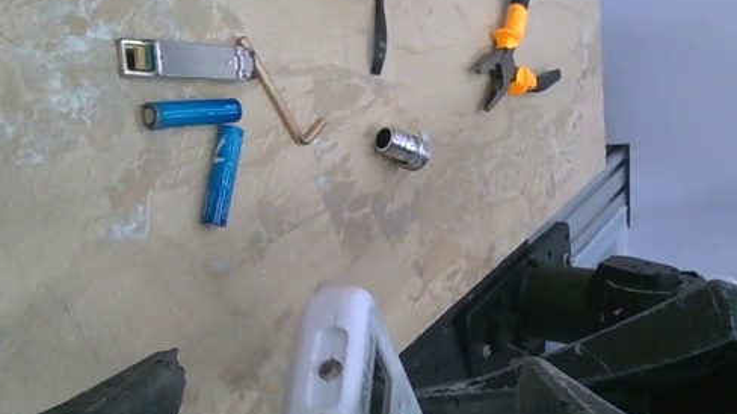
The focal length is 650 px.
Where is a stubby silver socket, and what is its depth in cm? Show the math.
Pixel: (400, 147)
Edges: (373, 143), (431, 154)
Size in pixels = √((431 − 373)² + (154 − 143)²) = 59 px
Actual size ≈ 3.4 cm
Depth = focal length × actual size ÷ size in pixels = 650 × 3.4 ÷ 59 = 37.5 cm
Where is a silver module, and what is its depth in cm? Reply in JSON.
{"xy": [178, 58], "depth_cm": 24.6}
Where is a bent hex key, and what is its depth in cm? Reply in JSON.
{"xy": [280, 97], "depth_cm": 30.0}
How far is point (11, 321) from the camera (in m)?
0.214
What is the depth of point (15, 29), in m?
0.207
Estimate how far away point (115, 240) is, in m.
0.242
